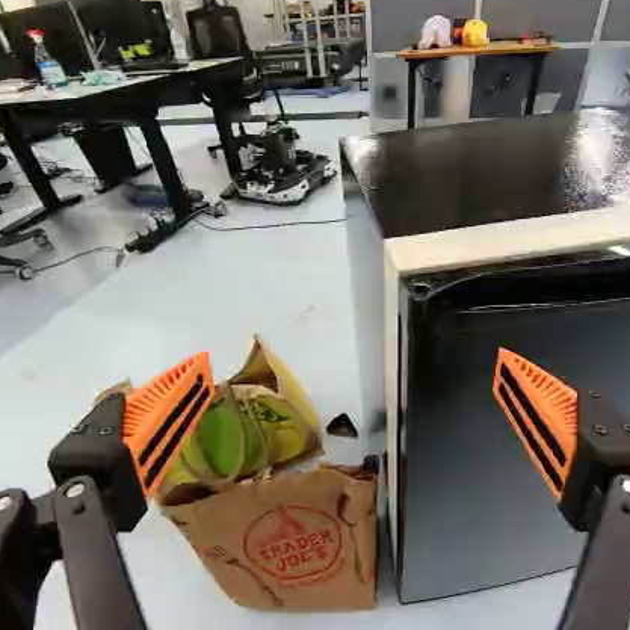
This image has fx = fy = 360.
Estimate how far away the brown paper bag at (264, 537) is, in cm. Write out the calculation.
Physical size ≈ 32.1 cm
Edges: (186, 537), (375, 537)
Size in the image = 375 − 186 = 189 px
Depth = focal length × physical size ÷ size in the image = 360 × 32.1 ÷ 189 = 61.1 cm
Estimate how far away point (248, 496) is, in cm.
59.4
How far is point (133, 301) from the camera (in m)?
1.548
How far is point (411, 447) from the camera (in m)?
0.352
